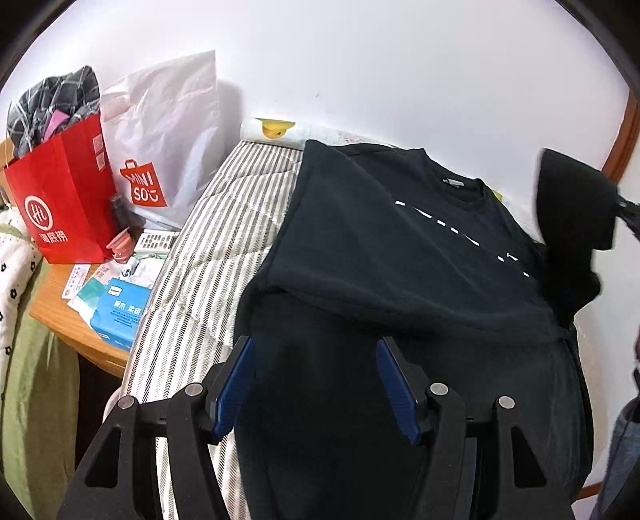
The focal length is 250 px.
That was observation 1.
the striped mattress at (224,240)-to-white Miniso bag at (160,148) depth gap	49 millimeters
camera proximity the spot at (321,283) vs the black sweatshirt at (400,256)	the spot at (321,283)
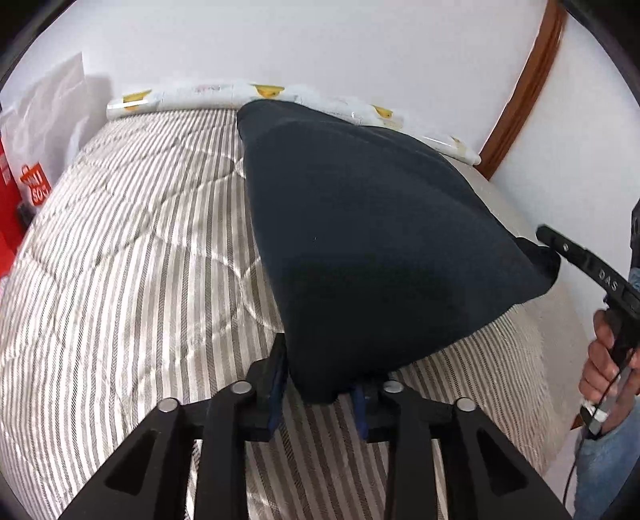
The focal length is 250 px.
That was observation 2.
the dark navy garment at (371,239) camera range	127 millimeters
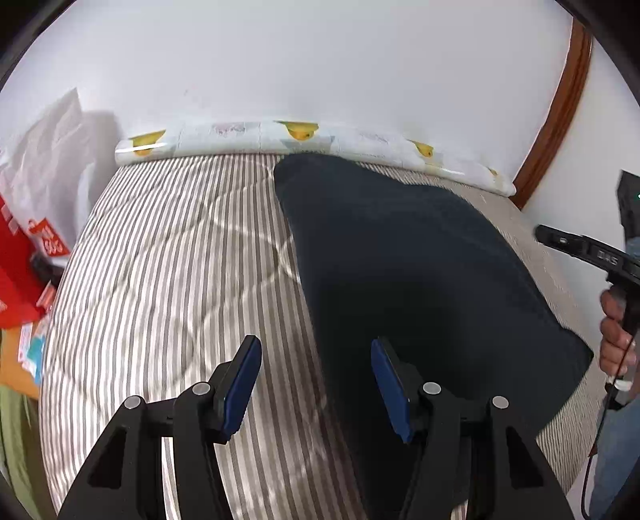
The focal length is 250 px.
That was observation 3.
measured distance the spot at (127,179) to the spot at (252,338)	324 millimeters
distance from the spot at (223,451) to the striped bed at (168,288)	134 millimeters
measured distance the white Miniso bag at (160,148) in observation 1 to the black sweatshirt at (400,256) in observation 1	359 millimeters
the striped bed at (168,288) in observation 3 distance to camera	180 millimeters
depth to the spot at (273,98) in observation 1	336 millimeters
